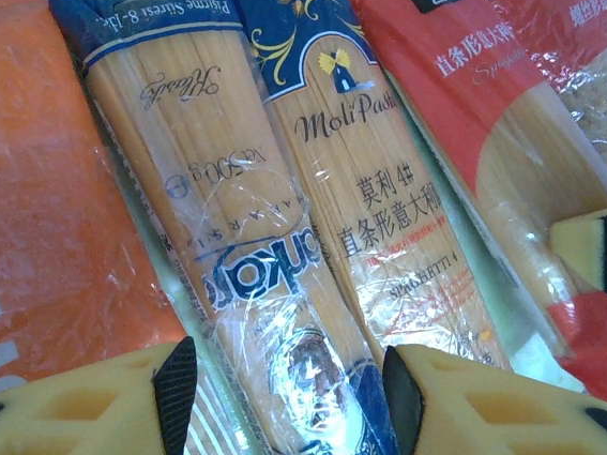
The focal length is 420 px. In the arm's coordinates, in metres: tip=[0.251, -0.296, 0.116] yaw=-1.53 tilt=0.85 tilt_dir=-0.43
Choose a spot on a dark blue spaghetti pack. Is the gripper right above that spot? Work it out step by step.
Dark blue spaghetti pack: at (223, 196)
Where the gripper would land: (190, 319)
Offset right in the image ≈ 0.004 m
Offset up in the image ≈ 0.049 m
Image right, in the arm's axes = (cos(yaw), sin(yaw)) = (cos(-1.53), sin(-1.53)) = (0.041, -0.999)
Image up, in the arm's axes = (-sin(yaw), cos(yaw)) = (0.999, 0.041)
Move = offset right · image right + offset up · image up = 0.004 · (0.041, -0.999) + 0.049 · (0.999, 0.041) = (0.049, -0.002) m
Target = tip + move = (0.251, -0.296) + (0.049, -0.002) = (0.300, -0.298) m
Length of the move = √(0.049² + (-0.002)²) = 0.049 m
Lined up (within 0.02 m)? 0.049 ≥ 0.02, so no
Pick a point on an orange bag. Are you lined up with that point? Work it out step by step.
Orange bag: at (30, 196)
Where the gripper would land: (190, 319)
Offset right in the image ≈ -0.061 m
Offset up in the image ≈ 0.037 m
Image right, in the arm's axes = (cos(yaw), sin(yaw)) = (cos(-1.53), sin(-1.53)) = (0.041, -0.999)
Image up, in the arm's axes = (-sin(yaw), cos(yaw)) = (0.999, 0.041)
Move = offset right · image right + offset up · image up = -0.061 · (0.041, -0.999) + 0.037 · (0.999, 0.041) = (0.034, 0.062) m
Target = tip + move = (0.251, -0.296) + (0.034, 0.062) = (0.285, -0.234) m
Length of the move = √(0.034² + 0.062²) = 0.071 m
Lined up (within 0.02 m)? 0.071 ≥ 0.02, so no
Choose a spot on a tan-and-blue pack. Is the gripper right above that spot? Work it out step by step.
Tan-and-blue pack: at (361, 186)
Where the gripper would land: (190, 319)
Offset right in the image ≈ 0.075 m
Offset up in the image ≈ 0.063 m
Image right, in the arm's axes = (cos(yaw), sin(yaw)) = (cos(-1.53), sin(-1.53)) = (0.041, -0.999)
Image up, in the arm's axes = (-sin(yaw), cos(yaw)) = (0.999, 0.041)
Move = offset right · image right + offset up · image up = 0.075 · (0.041, -0.999) + 0.063 · (0.999, 0.041) = (0.066, -0.072) m
Target = tip + move = (0.251, -0.296) + (0.066, -0.072) = (0.317, -0.368) m
Length of the move = √(0.066² + (-0.072)²) = 0.098 m
Lined up (within 0.02 m)? 0.098 ≥ 0.02, so no
